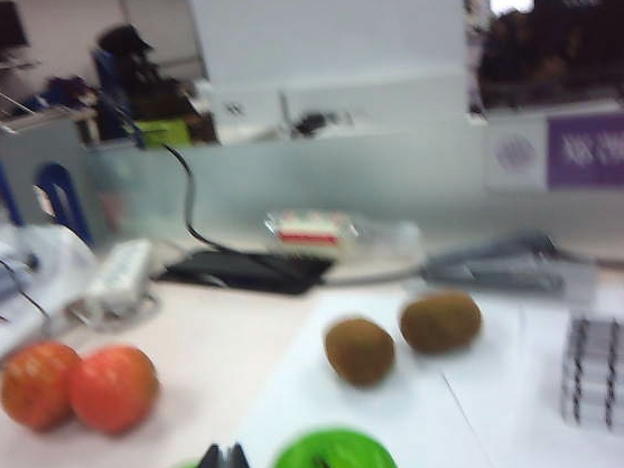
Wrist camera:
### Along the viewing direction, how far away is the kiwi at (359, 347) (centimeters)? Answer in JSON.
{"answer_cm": 42.7}

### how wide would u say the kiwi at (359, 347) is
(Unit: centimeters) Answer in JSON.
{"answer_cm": 6.0}

